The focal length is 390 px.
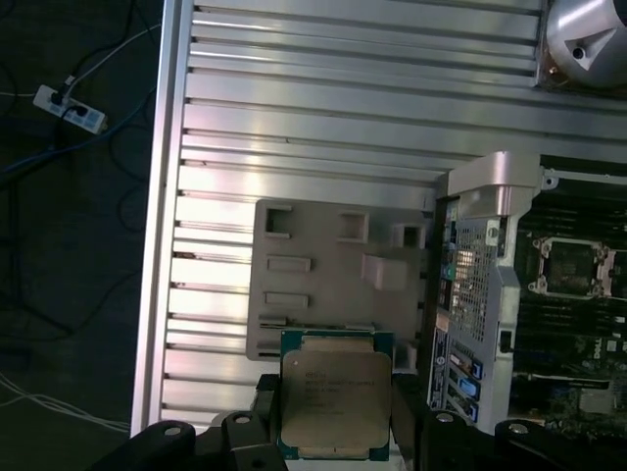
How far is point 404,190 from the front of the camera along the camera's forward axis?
505 millimetres

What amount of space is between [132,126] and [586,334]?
1347mm

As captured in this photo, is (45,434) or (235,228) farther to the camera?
(45,434)

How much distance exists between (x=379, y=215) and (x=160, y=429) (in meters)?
0.426

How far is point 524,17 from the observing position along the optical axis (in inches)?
19.99

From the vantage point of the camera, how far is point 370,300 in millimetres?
501

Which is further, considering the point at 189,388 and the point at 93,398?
the point at 93,398

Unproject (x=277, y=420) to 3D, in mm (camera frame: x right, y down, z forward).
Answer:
(-13, 67, 144)

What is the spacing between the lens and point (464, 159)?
0.507 m

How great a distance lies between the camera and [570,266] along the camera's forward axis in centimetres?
49.1

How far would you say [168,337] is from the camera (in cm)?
50.3

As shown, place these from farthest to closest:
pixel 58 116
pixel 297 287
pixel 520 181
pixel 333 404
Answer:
1. pixel 58 116
2. pixel 297 287
3. pixel 520 181
4. pixel 333 404

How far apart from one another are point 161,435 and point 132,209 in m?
1.333

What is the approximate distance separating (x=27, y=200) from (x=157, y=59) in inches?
25.23

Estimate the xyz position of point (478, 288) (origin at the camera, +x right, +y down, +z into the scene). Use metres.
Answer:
(0.166, 0.047, 0.385)

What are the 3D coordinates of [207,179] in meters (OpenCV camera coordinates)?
(-0.135, -0.080, 0.500)

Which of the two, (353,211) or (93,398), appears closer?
(353,211)

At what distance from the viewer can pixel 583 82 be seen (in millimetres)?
498

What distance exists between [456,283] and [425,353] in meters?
0.112

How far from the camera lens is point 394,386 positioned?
14.8 cm

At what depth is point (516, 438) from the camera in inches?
4.02

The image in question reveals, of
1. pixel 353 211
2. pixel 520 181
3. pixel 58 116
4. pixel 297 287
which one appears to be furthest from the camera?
pixel 58 116
